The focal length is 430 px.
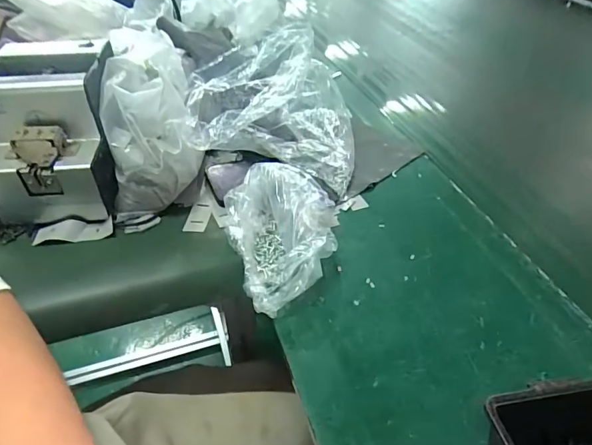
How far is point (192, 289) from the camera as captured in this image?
1.427 feet

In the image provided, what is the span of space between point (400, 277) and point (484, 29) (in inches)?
46.90

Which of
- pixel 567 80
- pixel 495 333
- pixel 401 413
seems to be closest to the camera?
pixel 401 413

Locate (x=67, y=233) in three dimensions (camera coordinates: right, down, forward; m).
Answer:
(-0.261, 0.013, 0.481)

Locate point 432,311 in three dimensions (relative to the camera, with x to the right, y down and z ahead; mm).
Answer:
(132, 87, 422)

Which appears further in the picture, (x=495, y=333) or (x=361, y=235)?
(x=361, y=235)

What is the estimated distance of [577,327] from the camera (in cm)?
40.9

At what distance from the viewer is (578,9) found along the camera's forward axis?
1.178 metres

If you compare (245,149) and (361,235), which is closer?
(361,235)

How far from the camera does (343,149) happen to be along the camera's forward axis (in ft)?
1.957

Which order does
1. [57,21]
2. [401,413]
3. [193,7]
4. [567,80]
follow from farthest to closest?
[567,80] > [193,7] > [57,21] > [401,413]

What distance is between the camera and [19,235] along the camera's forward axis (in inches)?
18.98

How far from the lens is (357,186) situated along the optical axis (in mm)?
559

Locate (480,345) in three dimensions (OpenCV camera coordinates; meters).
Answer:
(0.166, 0.111, 0.394)

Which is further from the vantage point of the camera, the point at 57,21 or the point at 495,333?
the point at 57,21

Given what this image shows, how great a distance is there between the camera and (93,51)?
51.9 cm

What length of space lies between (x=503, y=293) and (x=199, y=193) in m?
0.356

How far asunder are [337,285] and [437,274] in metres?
0.107

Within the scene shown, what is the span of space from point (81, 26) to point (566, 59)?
1219mm

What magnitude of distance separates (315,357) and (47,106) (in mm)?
386

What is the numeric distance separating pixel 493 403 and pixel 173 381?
38.8cm

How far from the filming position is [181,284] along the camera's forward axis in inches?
17.34

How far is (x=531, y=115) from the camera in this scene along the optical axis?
1335 mm
